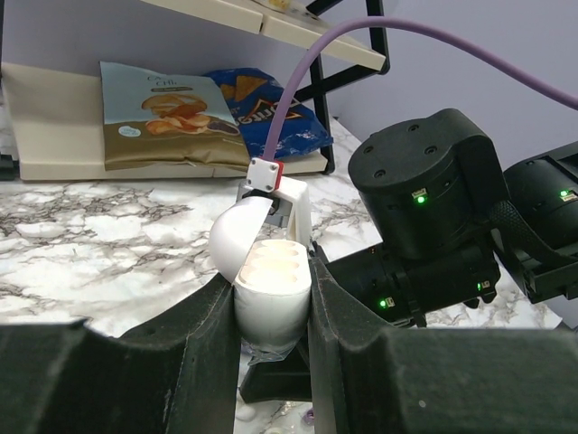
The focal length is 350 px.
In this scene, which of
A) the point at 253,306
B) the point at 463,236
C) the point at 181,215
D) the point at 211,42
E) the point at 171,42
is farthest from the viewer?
the point at 211,42

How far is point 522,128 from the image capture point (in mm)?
683

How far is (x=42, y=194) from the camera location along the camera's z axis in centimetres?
38.2

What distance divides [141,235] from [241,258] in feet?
1.077

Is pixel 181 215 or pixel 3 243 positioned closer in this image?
pixel 3 243

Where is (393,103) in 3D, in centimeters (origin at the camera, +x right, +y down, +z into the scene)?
(25.6, -29.5, 88.5)

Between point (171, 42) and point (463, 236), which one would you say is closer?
point (463, 236)

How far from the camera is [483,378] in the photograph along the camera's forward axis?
0.101 feet

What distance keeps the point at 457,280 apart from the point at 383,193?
8.1 centimetres

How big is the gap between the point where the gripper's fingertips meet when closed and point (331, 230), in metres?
0.411

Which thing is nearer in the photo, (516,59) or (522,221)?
(522,221)

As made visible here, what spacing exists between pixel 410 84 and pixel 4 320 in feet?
2.847

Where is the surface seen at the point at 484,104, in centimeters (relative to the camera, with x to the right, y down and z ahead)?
(40.1, -24.2, 72.7)

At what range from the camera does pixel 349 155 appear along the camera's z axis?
2.659 ft

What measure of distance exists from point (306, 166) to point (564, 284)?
1.554 ft

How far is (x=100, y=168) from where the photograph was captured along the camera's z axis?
0.416 m

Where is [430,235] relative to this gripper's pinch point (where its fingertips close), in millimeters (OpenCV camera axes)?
(82, -11, 42)

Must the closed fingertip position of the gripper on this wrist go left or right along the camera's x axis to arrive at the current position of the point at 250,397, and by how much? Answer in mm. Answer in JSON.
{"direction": "left", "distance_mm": 26}

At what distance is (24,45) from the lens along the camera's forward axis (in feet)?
1.663

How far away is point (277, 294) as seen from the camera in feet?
0.323

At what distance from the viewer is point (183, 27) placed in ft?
2.022

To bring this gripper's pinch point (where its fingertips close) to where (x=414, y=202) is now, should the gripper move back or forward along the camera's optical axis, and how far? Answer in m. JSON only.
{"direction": "forward", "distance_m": 0.028}

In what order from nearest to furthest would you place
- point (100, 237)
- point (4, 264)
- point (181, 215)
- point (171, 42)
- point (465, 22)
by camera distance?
point (4, 264)
point (100, 237)
point (181, 215)
point (171, 42)
point (465, 22)

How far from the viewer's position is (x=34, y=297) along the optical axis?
11.68 inches

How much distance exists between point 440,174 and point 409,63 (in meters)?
0.785

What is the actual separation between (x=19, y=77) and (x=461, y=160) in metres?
0.578

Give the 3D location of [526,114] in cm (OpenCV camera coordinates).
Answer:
(45.3, -20.5, 67.3)
